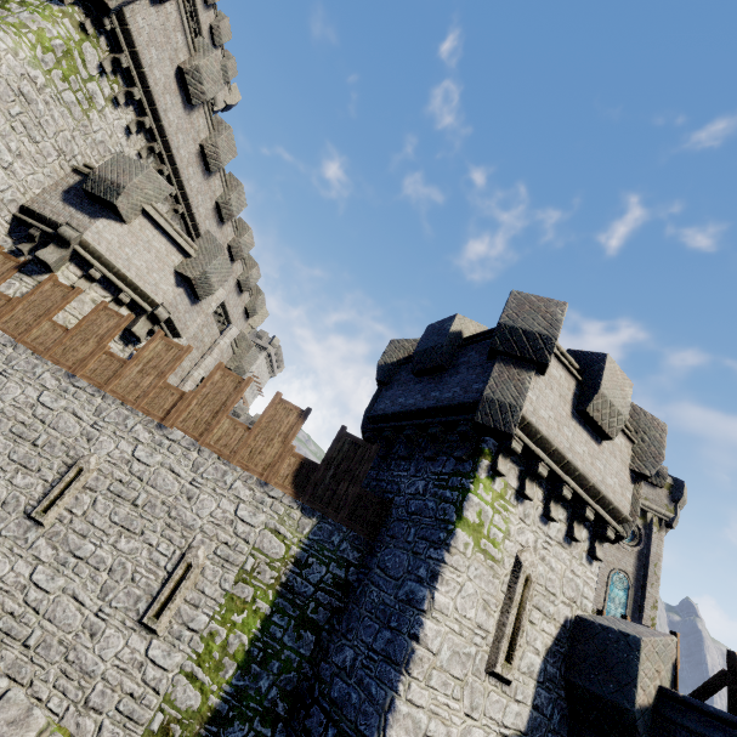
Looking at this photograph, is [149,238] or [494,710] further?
[149,238]

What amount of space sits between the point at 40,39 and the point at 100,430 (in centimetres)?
1115

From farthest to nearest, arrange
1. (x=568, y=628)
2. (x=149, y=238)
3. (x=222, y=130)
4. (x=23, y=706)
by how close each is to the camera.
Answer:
1. (x=222, y=130)
2. (x=149, y=238)
3. (x=568, y=628)
4. (x=23, y=706)

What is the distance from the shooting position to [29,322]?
1083cm

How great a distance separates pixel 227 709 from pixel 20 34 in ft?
57.0

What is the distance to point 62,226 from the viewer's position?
459 inches

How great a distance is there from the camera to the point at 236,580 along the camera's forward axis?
338 inches

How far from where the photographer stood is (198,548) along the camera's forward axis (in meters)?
8.74

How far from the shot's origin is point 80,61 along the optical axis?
1184 centimetres

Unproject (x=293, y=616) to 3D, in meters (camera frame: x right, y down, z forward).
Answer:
(-1.63, 5.35, 8.40)

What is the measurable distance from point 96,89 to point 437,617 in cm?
1790

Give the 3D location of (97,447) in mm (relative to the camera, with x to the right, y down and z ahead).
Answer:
(-6681, 1948, 9521)

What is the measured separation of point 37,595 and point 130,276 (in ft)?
30.4

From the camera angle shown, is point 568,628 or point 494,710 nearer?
point 494,710

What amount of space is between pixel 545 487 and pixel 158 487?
9.25 metres

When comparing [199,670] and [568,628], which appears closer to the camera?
[199,670]

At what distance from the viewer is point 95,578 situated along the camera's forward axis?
326 inches

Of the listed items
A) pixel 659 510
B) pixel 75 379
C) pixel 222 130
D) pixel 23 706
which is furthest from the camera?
pixel 659 510

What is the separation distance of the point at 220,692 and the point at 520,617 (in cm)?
617

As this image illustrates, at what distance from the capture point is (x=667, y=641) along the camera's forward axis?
8.17 m

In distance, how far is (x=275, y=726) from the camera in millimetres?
7544

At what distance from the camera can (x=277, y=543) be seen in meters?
9.01

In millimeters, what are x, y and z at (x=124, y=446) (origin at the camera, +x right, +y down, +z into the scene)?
(-6072, 1934, 9606)
